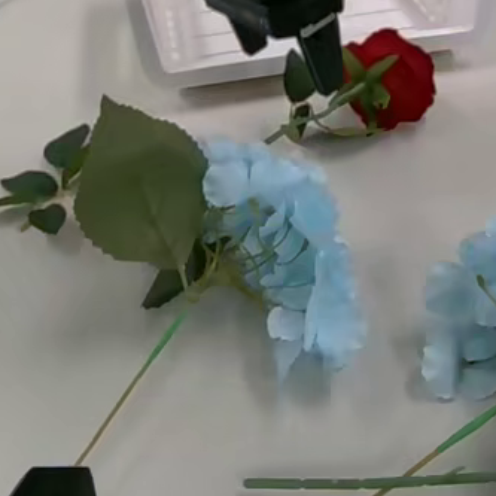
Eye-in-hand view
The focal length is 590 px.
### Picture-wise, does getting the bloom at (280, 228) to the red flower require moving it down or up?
up

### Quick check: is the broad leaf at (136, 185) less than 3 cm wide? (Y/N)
N

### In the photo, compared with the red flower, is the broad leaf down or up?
down

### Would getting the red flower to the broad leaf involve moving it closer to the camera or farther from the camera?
closer

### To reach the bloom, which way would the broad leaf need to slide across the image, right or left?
right

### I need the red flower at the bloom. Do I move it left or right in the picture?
left

